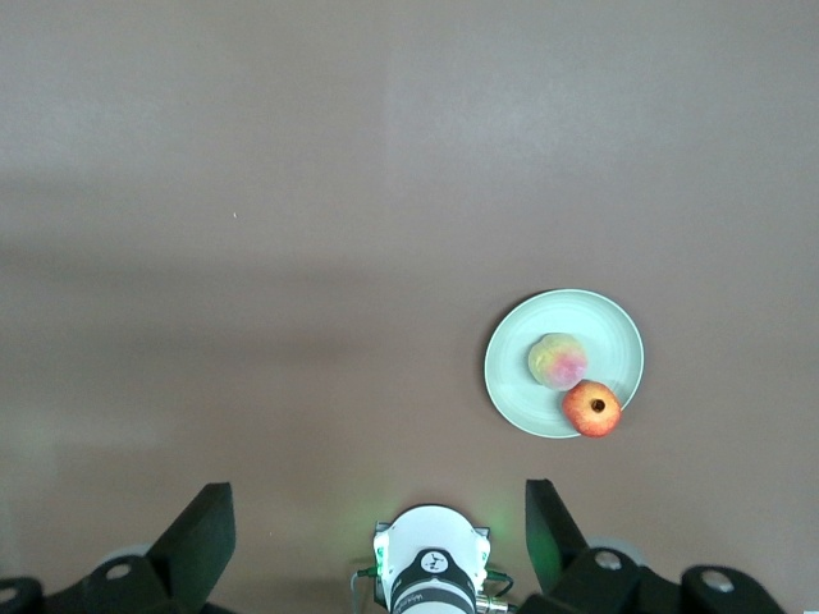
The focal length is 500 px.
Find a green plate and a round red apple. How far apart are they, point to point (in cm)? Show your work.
Green plate: at (584, 314), depth ≈ 70.0 cm
Round red apple: at (593, 409), depth ≈ 66.3 cm
Offset across the image ≈ 12.9 cm
Depth offset = 70.0 − 66.3 = 3.7 cm
Distance = √(offset across the image² + depth offset²) = √(12.9² + 3.7²) = 13.4 cm
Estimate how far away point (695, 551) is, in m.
0.800
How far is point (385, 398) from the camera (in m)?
0.745
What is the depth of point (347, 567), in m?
0.823
